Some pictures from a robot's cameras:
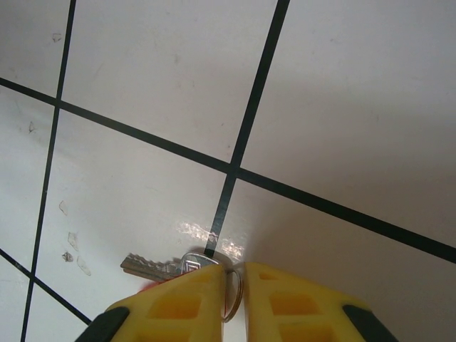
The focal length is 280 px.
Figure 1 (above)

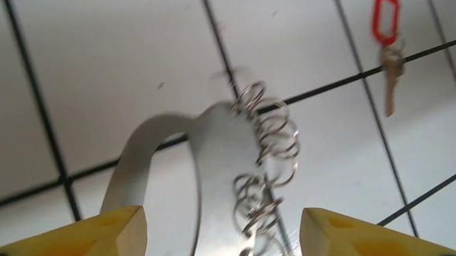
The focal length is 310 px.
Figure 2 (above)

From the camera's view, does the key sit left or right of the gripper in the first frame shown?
left
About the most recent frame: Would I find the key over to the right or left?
right
